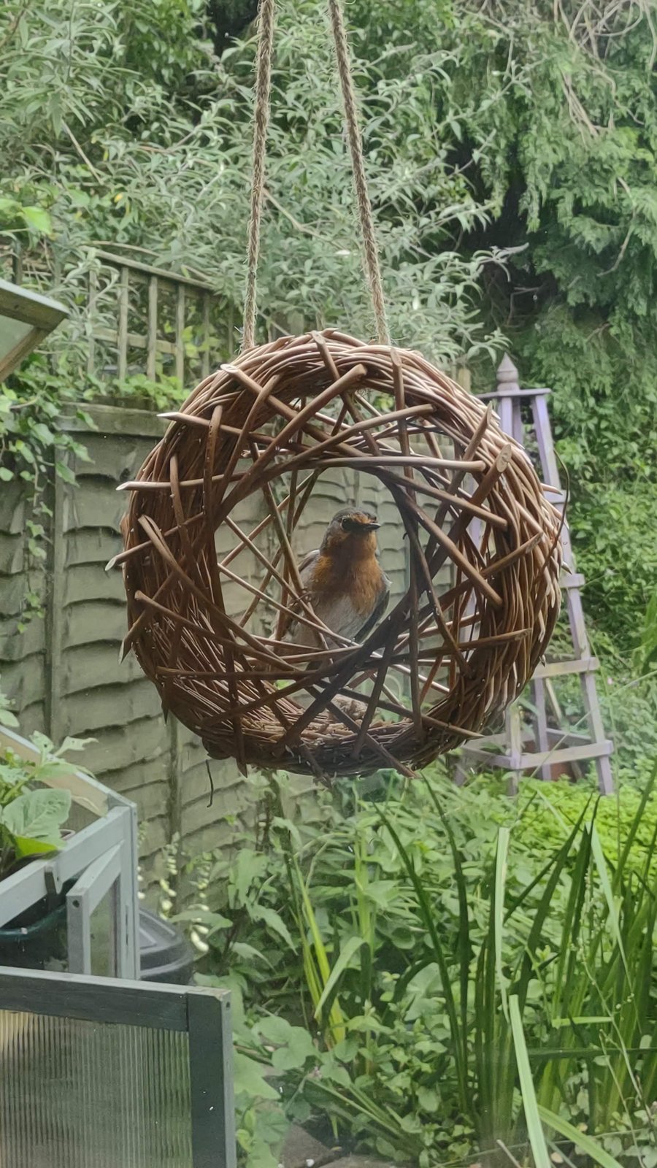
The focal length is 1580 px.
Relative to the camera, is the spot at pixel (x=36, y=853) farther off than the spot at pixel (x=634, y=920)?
nope
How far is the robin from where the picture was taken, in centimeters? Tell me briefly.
Close to 118.4 cm.
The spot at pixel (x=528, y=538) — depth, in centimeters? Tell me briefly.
104.3 cm.
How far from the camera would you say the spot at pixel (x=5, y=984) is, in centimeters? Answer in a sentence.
Its depth is about 104.7 cm.
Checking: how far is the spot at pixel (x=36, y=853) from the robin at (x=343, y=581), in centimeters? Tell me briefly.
~30.5 cm
